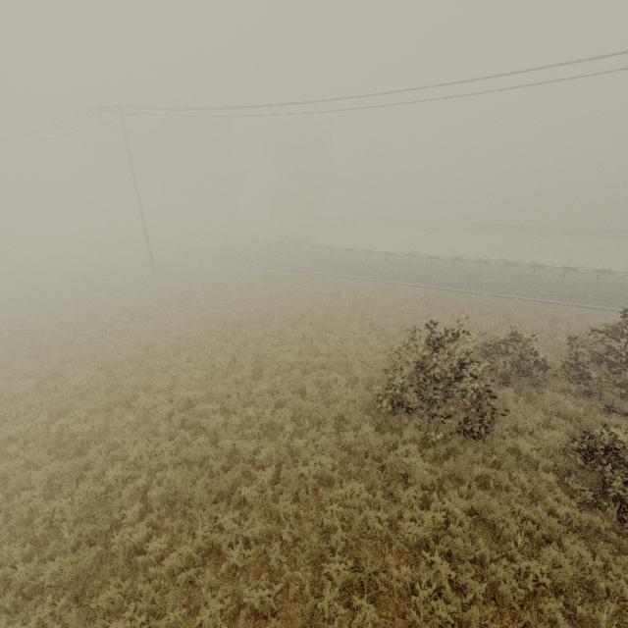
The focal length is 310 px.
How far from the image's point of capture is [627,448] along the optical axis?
21.2ft

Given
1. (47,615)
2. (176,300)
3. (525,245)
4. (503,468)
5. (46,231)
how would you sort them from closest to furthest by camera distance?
(47,615), (503,468), (176,300), (525,245), (46,231)

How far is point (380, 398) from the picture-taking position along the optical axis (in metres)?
9.27

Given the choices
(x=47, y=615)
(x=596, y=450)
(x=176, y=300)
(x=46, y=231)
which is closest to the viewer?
(x=47, y=615)

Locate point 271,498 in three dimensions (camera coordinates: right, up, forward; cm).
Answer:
(-102, -440, 748)

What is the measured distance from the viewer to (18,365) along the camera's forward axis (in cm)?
1216

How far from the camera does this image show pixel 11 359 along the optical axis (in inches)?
520

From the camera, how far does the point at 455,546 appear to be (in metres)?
6.22

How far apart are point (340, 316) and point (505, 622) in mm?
12683

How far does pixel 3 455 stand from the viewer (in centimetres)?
873

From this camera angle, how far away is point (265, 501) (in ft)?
24.4

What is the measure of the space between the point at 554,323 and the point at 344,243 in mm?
29910

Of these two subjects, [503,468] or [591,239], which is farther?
[591,239]

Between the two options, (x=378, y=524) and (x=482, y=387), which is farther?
(x=482, y=387)

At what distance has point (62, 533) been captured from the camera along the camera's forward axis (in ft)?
22.0

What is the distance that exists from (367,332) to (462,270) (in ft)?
49.7

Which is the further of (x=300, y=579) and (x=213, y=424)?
(x=213, y=424)

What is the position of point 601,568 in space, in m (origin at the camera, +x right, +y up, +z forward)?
(5.59, -4.96, 6.11)
